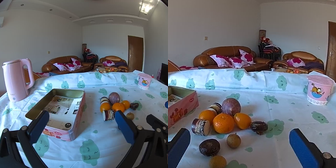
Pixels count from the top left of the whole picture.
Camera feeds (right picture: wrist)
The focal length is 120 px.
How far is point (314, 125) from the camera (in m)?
0.252
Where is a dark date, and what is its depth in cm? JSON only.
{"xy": [258, 127], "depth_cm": 22.5}
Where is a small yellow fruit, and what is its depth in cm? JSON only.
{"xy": [218, 163], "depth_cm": 15.4}
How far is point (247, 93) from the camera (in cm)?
43.1
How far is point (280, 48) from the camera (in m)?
3.920
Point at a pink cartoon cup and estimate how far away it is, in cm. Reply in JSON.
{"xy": [319, 90], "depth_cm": 32.4}
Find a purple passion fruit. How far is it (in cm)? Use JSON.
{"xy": [231, 106], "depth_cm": 27.3}
